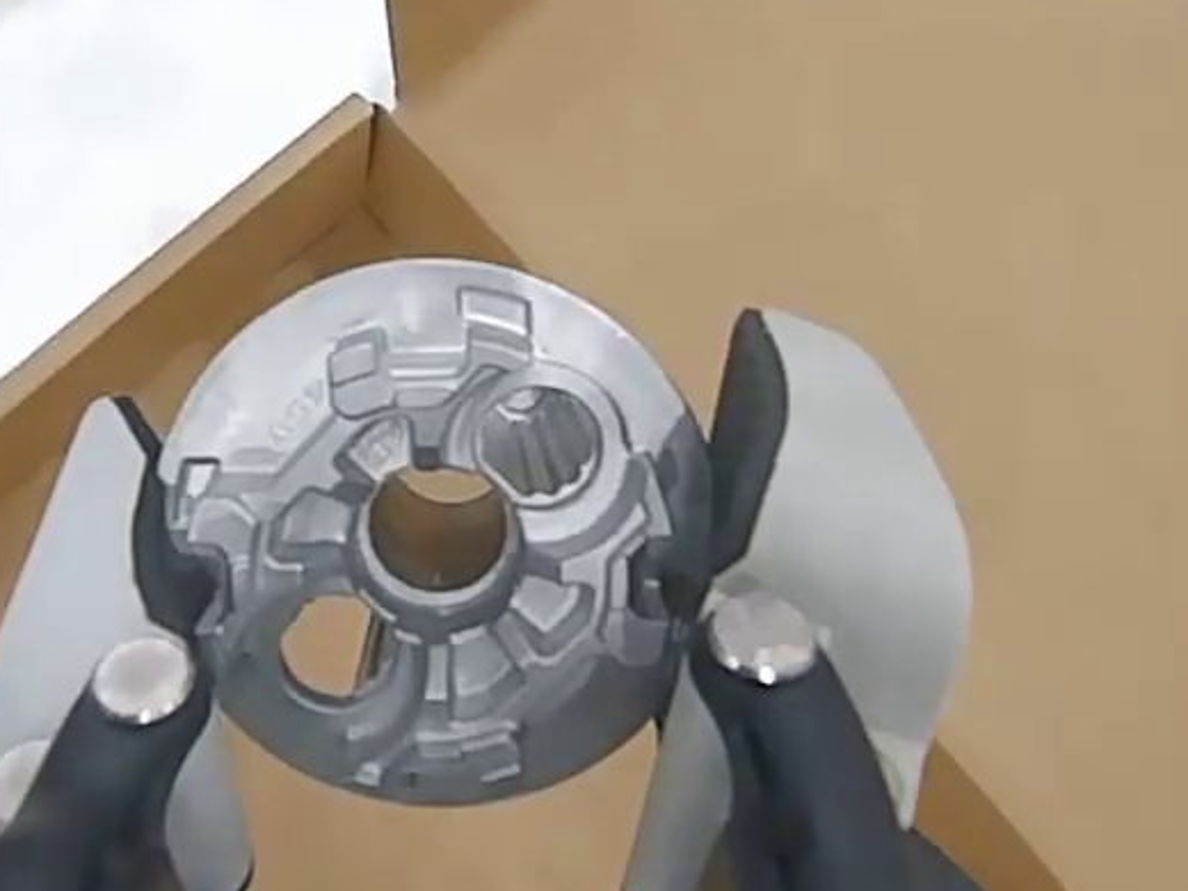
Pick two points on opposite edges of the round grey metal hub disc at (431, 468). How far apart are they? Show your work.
Real span ≈ 5.7 cm
Opposite edges: (373, 268), (526, 790)
Span in pixels = sqrt((526 - 373)^2 + (790 - 268)^2) = 544 px
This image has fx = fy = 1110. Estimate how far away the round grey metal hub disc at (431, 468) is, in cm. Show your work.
Distance = focal length * real span / span in pixels = 1110 * 5.7 / 544 = 11.6 cm
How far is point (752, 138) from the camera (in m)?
0.25
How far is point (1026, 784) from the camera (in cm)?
26.0
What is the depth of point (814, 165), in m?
0.25
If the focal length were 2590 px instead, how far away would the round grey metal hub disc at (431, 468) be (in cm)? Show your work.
Distance = focal length * real span / span in pixels = 2590 * 5.7 / 544 = 27.1 cm
